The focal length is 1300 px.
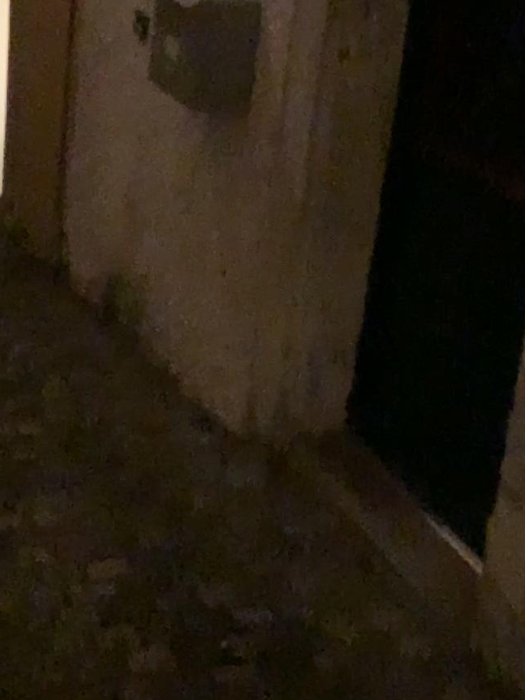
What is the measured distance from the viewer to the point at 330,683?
2403mm

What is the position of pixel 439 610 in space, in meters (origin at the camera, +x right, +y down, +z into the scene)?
(0.36, 0.53, 2.68)

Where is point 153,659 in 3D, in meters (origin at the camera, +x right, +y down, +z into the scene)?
(-0.20, 0.58, 2.44)

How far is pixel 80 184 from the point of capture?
4.89 metres

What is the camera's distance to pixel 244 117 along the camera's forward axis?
11.0ft

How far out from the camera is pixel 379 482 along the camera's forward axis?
3.21 metres

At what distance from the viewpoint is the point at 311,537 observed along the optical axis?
9.84ft

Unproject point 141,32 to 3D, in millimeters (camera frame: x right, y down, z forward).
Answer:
(-324, -854, 3448)

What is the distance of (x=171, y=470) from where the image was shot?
11.0 feet

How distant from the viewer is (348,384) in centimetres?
343

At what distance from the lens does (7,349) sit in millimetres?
4272

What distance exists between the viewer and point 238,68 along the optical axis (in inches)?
126
